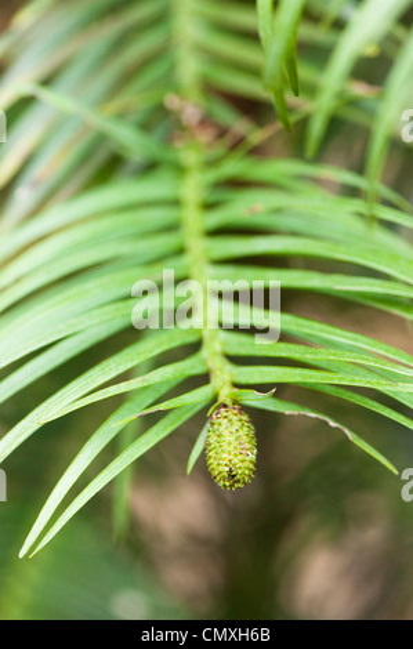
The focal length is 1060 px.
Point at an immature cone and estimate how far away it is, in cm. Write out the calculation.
Pixel: (231, 446)
Opposite edges: (228, 403), (234, 488)
Span in the image = √((234 - 228)² + (488 - 403)²) = 85 px
Physical span ≈ 2.2 cm
Depth = focal length · physical span / span in the image = 1060 · 2.2 / 85 = 27.4 cm
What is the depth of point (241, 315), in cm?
32.8
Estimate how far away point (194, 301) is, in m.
0.34
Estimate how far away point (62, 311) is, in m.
0.33
